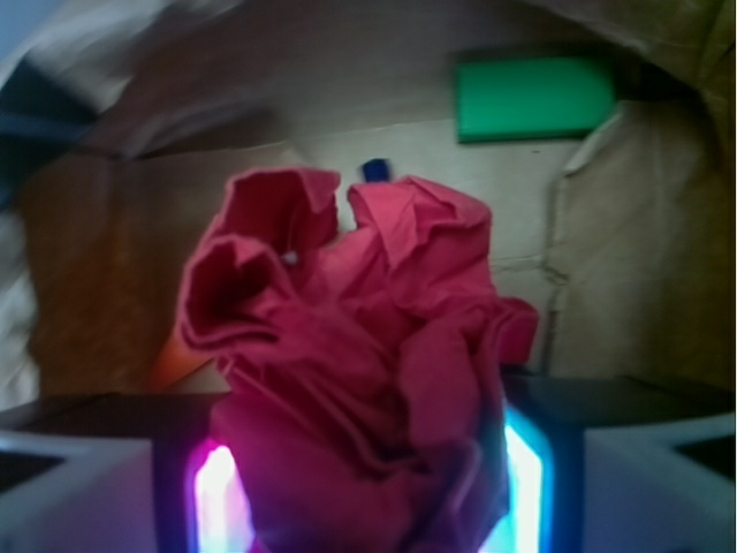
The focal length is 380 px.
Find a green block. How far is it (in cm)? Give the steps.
Position in the image: (541, 97)
Edges: (457, 102), (614, 94)
Span in pixels = √((614 - 457)² + (102 - 94)²) = 157 px
Real span ≈ 6.2 cm
Depth = focal length · real span / span in pixels = 380 · 6.2 / 157 = 15.0 cm
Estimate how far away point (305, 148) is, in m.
0.169
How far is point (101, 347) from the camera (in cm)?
17.3
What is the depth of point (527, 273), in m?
0.160
